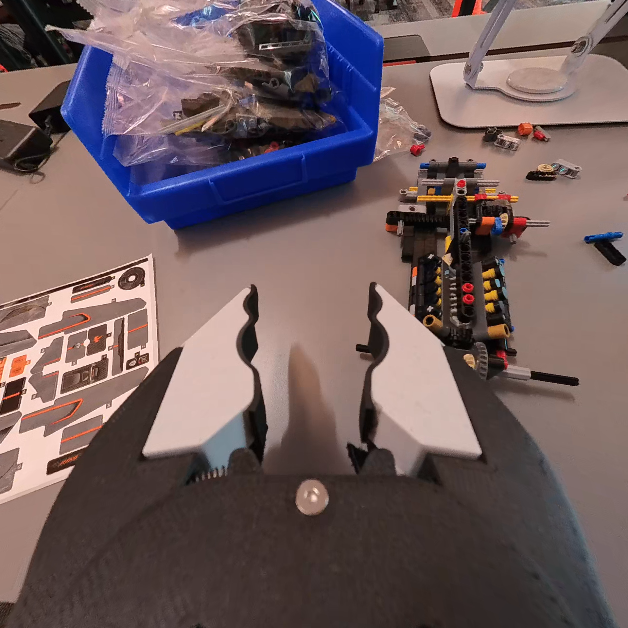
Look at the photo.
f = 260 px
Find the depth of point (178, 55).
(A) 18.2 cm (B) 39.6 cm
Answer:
A
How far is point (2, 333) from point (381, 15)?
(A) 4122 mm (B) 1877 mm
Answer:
A
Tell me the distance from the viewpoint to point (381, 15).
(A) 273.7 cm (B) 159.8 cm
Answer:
A
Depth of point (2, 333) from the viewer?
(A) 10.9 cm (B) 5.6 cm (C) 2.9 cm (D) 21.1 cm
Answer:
D
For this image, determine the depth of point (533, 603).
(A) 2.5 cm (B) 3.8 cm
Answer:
B
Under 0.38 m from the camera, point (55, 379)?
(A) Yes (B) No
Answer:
A
